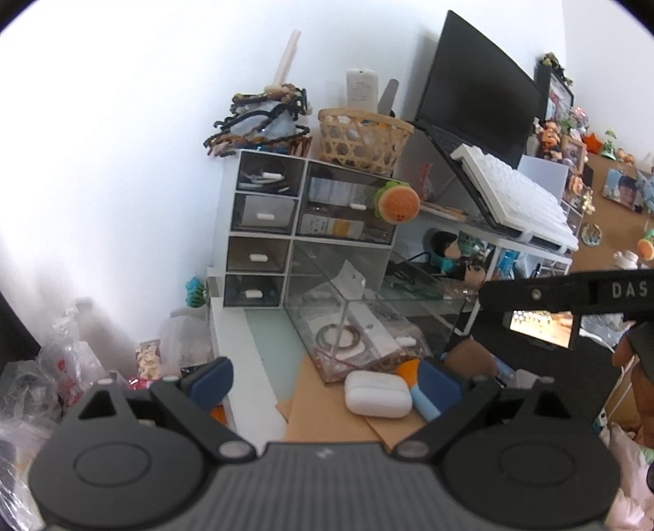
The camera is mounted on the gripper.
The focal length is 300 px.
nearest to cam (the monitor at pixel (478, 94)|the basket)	The basket.
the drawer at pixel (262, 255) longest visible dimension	6.9 cm.
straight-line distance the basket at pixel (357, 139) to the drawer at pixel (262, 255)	17.0 cm.
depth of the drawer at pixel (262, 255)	33.6 cm.
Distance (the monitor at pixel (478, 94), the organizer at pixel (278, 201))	45.6 cm.
